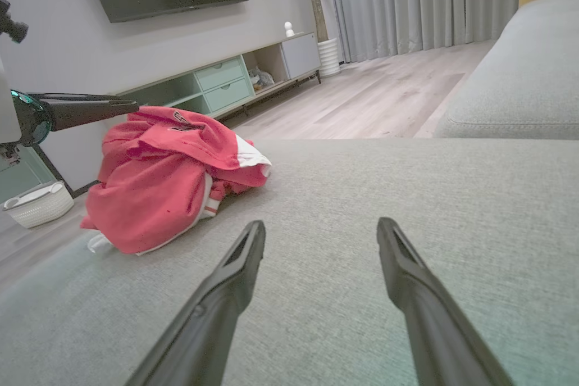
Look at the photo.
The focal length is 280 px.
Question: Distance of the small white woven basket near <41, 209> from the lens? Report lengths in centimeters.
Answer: 150.6 cm.

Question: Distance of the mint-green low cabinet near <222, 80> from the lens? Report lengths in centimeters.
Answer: 206.2 cm.

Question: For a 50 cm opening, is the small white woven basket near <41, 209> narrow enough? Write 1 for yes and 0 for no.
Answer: 1

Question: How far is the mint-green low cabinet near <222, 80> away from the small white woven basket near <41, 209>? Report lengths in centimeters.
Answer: 138.9 cm.

